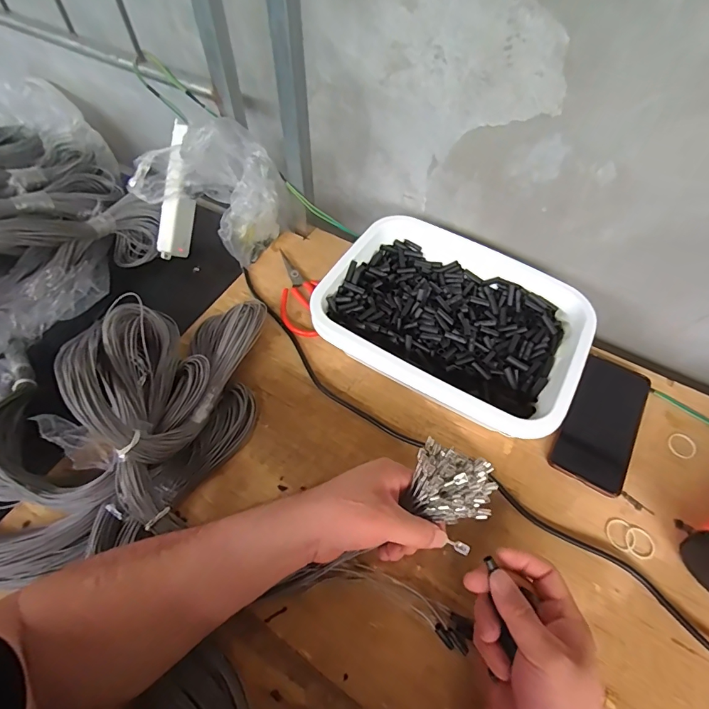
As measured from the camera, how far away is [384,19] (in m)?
0.450

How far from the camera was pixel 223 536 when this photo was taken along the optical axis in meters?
0.335

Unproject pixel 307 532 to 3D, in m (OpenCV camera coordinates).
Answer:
(-0.038, 0.145, 0.338)

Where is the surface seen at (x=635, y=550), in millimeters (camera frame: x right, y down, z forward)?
(284, 198, 417)

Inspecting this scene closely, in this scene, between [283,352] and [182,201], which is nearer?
[283,352]

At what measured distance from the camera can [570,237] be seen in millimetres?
524

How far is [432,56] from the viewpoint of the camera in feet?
1.489

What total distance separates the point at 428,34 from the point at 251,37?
0.869 ft

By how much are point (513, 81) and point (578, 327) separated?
0.273 meters

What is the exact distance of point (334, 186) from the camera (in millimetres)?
655

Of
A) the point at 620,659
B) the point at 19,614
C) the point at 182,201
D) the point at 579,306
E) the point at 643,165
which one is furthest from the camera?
the point at 182,201

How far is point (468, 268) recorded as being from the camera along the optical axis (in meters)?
0.545

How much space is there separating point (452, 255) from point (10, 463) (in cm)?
56.5

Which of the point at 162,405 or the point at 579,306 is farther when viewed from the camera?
the point at 579,306

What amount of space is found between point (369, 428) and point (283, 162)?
36.9 cm

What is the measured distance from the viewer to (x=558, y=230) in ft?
1.731

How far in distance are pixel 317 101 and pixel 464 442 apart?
0.491 m

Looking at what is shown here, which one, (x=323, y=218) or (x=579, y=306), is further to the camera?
(x=323, y=218)

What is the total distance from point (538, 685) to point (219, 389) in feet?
1.266

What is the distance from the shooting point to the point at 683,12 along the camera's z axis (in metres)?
0.334

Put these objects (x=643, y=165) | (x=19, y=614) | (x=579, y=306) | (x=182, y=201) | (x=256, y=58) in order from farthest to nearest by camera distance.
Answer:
(x=182, y=201)
(x=256, y=58)
(x=579, y=306)
(x=643, y=165)
(x=19, y=614)

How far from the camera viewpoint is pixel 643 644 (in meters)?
0.375

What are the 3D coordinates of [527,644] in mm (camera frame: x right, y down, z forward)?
(126, 211, 301)
